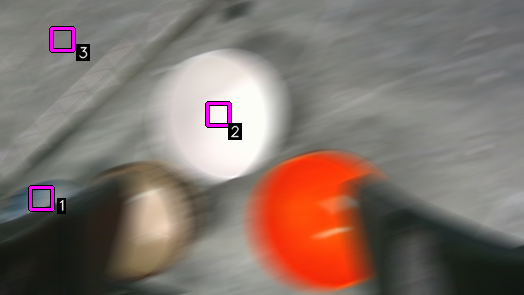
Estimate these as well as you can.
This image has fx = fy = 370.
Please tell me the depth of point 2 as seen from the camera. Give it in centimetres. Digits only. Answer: 37.9
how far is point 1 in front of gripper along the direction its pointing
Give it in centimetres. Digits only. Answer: 13.2
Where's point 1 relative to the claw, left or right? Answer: left
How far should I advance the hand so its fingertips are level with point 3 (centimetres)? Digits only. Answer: 29.8
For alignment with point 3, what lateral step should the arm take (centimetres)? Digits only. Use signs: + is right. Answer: -23.5
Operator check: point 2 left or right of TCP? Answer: left
